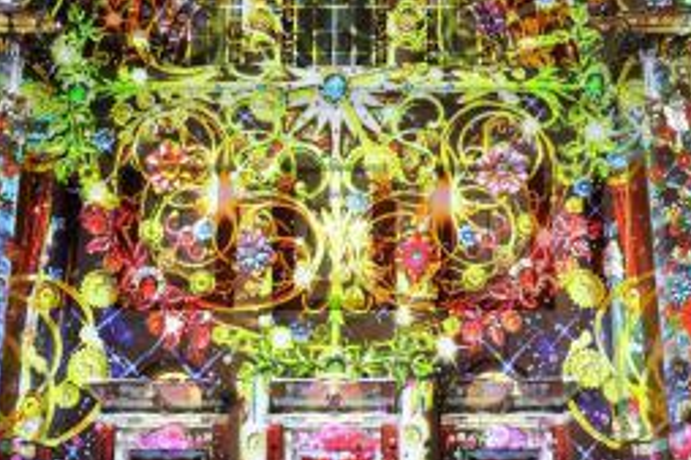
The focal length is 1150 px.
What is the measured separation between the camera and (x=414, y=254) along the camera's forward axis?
23.2m

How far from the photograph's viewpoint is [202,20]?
82.5ft

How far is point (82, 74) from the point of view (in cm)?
2388

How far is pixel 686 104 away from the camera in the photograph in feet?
73.9

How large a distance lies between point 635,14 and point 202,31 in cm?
921

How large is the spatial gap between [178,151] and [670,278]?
1008 cm

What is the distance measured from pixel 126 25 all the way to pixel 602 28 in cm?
1012

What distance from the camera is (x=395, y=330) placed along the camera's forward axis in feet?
75.2

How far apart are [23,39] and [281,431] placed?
9.24 meters

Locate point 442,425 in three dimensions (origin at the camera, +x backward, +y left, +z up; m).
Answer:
(-22.41, -1.86, -3.79)

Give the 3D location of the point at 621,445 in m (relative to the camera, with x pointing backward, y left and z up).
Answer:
(-22.19, -5.28, -4.10)

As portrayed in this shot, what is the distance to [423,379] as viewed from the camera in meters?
22.3

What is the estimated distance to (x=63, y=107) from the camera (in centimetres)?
2373

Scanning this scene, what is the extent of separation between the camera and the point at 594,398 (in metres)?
22.7

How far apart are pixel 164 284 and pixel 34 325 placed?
8.70 feet

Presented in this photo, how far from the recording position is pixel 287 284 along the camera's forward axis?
23273 millimetres

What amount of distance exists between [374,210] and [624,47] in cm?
616

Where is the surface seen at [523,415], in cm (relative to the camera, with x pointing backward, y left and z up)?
(-2249, -346, -359)
